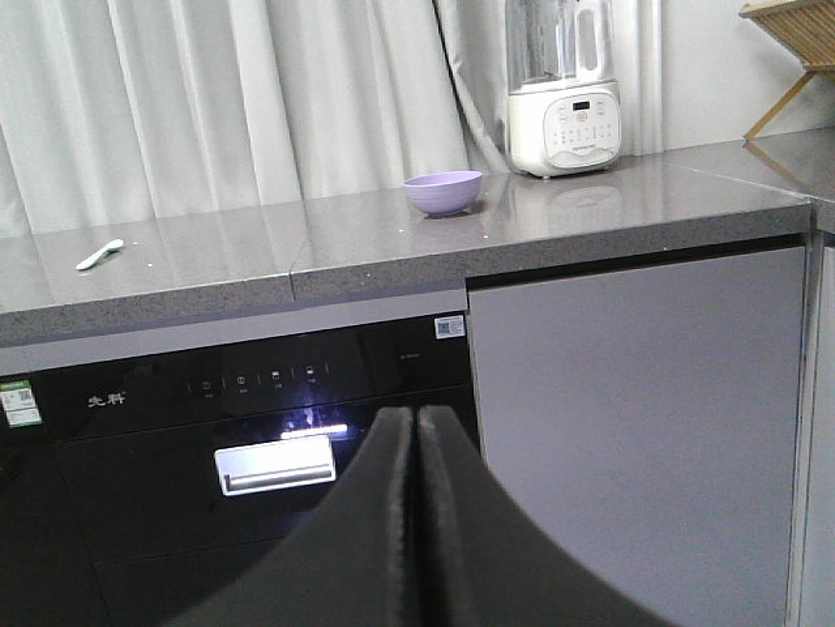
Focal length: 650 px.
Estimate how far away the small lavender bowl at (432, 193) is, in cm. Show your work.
Physical size: about 11.5 cm
Edge pixels: (406, 193), (478, 193)
Apparent size = 478 - 406 = 72 px
Distance from the camera = focal length * physical size / apparent size = 650 * 11.5 / 72 = 103.8 cm
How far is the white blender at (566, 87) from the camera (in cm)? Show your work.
Physical size: about 22.5 cm
Edge pixels: (508, 89), (617, 87)
Apparent size = sqrt((617 - 508)^2 + (89 - 87)^2) = 109 px
Distance from the camera = focal length * physical size / apparent size = 650 * 22.5 / 109 = 134.2 cm
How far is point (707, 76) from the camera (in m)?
1.427
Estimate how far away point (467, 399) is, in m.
0.931
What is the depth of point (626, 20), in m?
1.364
